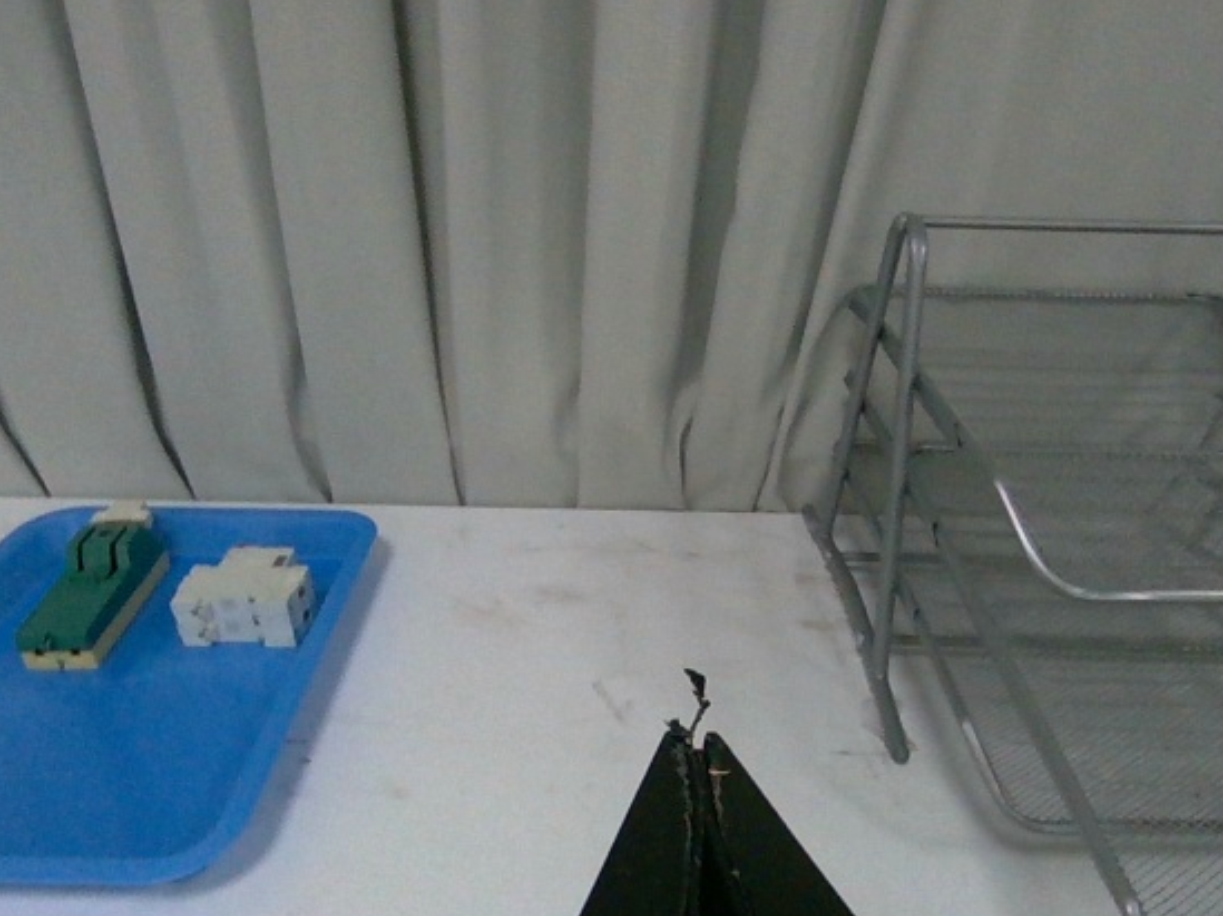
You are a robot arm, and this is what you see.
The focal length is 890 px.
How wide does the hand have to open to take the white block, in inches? 3.5 in
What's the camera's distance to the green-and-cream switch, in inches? 23.6 in
